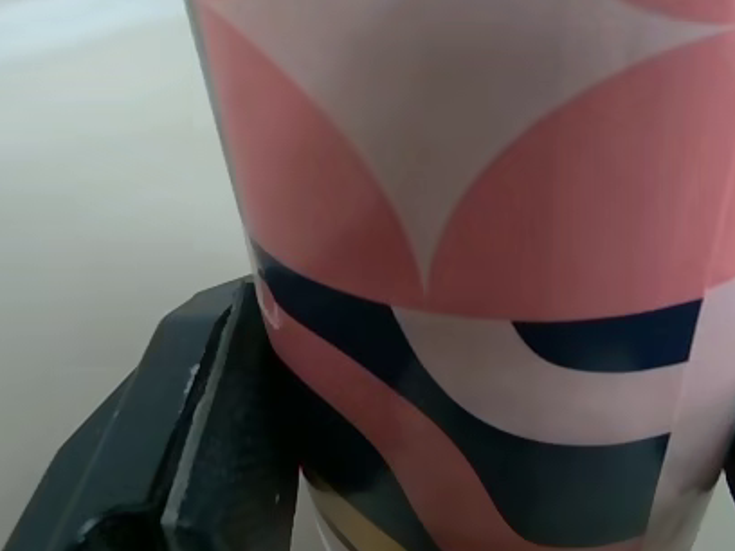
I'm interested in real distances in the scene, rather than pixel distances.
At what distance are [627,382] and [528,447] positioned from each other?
11 millimetres

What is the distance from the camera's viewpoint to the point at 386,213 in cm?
5.5

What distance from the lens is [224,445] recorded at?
0.210 ft

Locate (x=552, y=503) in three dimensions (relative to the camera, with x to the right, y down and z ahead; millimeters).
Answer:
(17, 21, 67)

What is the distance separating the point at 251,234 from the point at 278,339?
12mm

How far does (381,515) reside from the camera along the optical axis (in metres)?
0.075

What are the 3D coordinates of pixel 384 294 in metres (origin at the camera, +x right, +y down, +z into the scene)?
(0.001, 0.001, 0.058)

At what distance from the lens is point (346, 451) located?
7.2 centimetres

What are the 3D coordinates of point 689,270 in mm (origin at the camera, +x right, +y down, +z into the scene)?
(25, 0, 54)

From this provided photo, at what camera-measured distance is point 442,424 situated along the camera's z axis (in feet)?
0.209

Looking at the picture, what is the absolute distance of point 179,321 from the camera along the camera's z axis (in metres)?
0.074

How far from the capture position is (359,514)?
78 mm

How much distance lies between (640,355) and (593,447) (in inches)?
0.41

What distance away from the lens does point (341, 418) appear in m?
0.070

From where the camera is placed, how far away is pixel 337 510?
0.081 meters

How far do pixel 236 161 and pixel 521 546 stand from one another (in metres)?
0.046

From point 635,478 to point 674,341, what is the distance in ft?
0.053
